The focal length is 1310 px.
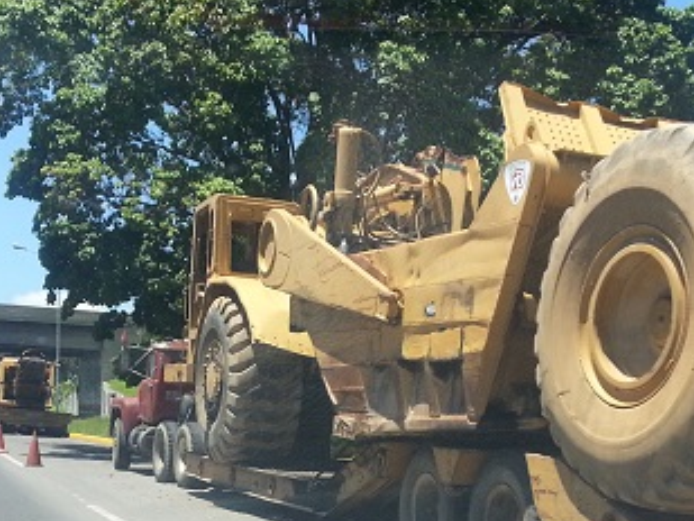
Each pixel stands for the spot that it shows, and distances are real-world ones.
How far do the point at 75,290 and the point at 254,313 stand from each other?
47.1ft

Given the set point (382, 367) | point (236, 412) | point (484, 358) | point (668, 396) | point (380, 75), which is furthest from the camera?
point (380, 75)

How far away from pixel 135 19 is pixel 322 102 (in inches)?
150

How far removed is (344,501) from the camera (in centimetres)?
1204

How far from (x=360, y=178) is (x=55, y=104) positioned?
52.5ft

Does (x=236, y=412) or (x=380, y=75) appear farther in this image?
(x=380, y=75)

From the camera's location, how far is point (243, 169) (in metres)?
25.1

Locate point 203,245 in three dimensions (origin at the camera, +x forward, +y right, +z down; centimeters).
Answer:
(1692, -186, -19)

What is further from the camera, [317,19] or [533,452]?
[317,19]

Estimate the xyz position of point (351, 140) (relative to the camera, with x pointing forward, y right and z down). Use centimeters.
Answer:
(1278, 4, -117)

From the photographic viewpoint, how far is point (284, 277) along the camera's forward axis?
12.6 metres

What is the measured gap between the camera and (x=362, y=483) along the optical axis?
38.0 feet

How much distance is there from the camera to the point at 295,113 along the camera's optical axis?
25.9 meters

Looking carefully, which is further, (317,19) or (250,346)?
(317,19)

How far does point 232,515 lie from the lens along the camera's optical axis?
50.5ft

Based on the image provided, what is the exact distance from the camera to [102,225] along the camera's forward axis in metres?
26.7

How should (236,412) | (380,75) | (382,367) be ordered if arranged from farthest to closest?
(380,75)
(236,412)
(382,367)

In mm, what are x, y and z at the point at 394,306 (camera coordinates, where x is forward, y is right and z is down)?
(10558, 381, 373)

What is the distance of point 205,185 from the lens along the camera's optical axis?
2426 cm

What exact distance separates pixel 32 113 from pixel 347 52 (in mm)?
8625

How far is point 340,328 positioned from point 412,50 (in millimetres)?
11530

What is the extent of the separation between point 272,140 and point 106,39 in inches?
148

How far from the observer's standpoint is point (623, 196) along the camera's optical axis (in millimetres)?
7474
